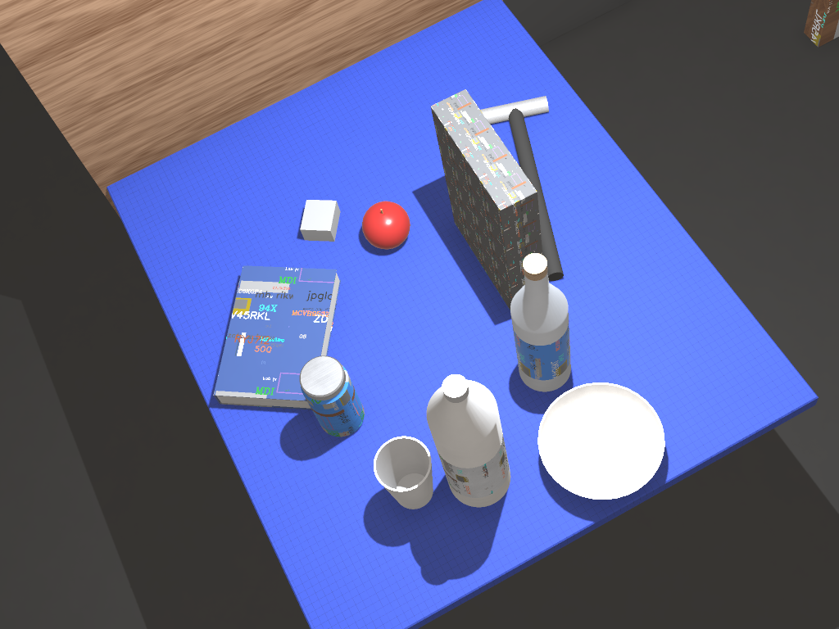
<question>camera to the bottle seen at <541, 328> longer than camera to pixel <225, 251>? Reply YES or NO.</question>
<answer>NO.</answer>
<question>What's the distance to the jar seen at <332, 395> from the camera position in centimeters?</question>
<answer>Approximately 151 cm.</answer>
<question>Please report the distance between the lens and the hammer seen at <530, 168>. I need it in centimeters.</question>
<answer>Approximately 177 cm.</answer>
